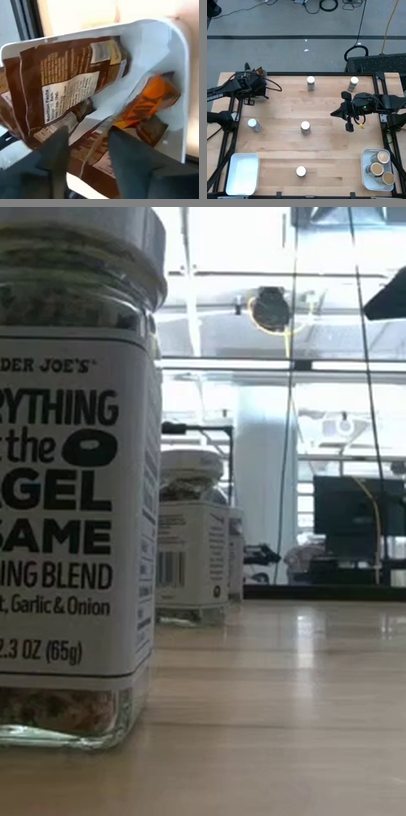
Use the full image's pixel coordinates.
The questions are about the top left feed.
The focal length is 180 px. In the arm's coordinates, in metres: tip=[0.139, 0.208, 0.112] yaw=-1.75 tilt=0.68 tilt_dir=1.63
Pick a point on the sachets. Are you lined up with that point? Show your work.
Sachets: at (68, 83)
Going straight down, the gripper lands at: (152, 77)
Gap right in the image ≈ -0.049 m
Gap up in the image ≈ 0.008 m (as if seen from straight overhead; perspective puts the point's pixel below the landing spot)
Image right, in the arm's axes = (cos(yaw), sin(yaw)) = (cos(-1.75), sin(-1.75)) = (-0.178, -0.984)
Image up, in the arm's axes = (-sin(yaw), cos(yaw)) = (0.984, -0.178)
Move = gap right × image right + gap up × image up = -0.049 × (-0.178, -0.984) + 0.008 × (0.984, -0.178) = (0.017, 0.047) m
Target = tip + move = (0.139, 0.208) + (0.017, 0.047) = (0.156, 0.255) m
Distance to move = √(0.017² + 0.047²) = 0.050 m
Lined up (within 0.02 m)? 0.050 ≥ 0.02, so no
